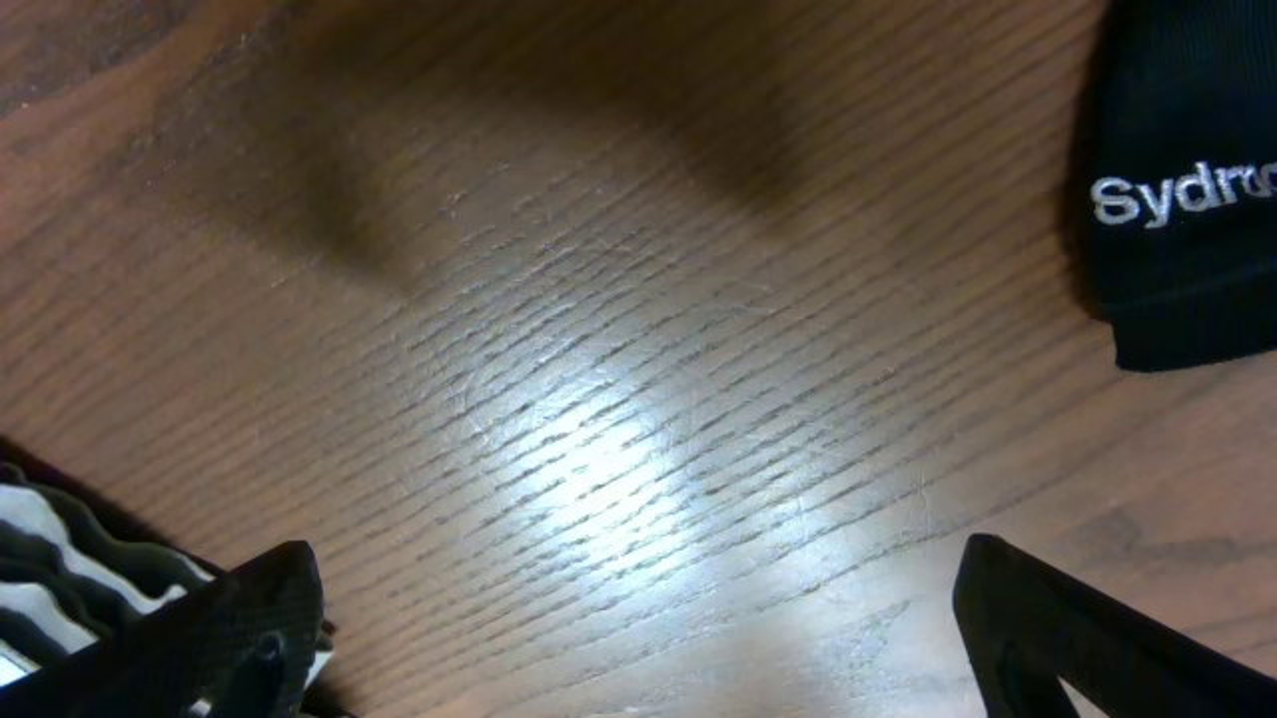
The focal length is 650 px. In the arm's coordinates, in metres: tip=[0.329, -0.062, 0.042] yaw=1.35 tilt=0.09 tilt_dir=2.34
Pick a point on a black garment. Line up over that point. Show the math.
Black garment: pixel (1182, 178)
Going straight down, the gripper lands at: (621, 430)
Offset right in the picture ≈ 0.103 m
Offset up in the picture ≈ 0.056 m
Picture right, in the arm's axes = (cos(yaw), sin(yaw)) = (cos(1.35), sin(1.35)) = (0.219, 0.976)
Picture up, in the arm's axes = (-sin(yaw), cos(yaw)) = (-0.976, 0.219)
Move = offset right × picture right + offset up × picture up = 0.103 × (0.219, 0.976) + 0.056 × (-0.976, 0.219) = (-0.032, 0.113) m
Goal = tip + move = (0.329, -0.062) + (-0.032, 0.113) = (0.297, 0.051) m
Length of the move = √((-0.032)² + 0.113²) = 0.117 m
Already lined up (within 0.02 m)? 0.117 ≥ 0.02, so no
